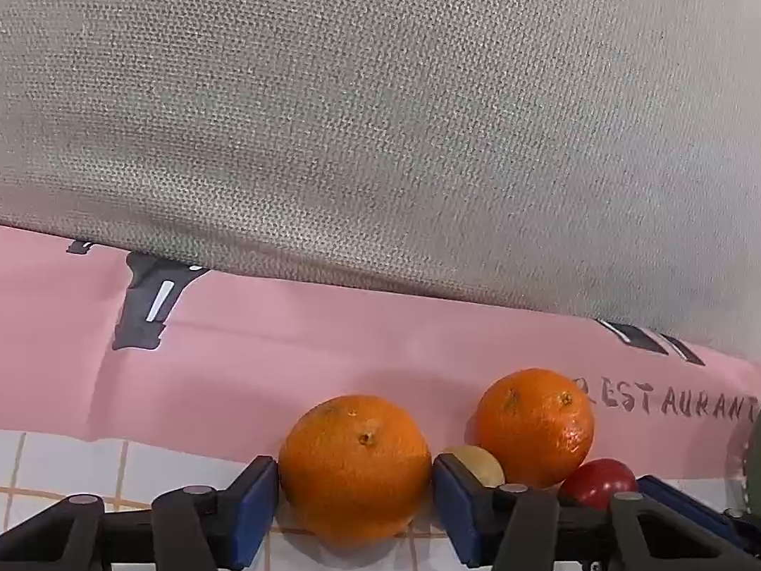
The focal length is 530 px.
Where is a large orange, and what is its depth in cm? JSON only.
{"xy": [354, 461], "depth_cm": 14.5}
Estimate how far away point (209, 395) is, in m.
0.176
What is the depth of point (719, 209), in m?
0.274
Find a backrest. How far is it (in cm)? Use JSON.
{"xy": [519, 89], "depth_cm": 22.8}
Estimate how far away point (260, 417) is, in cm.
18.0
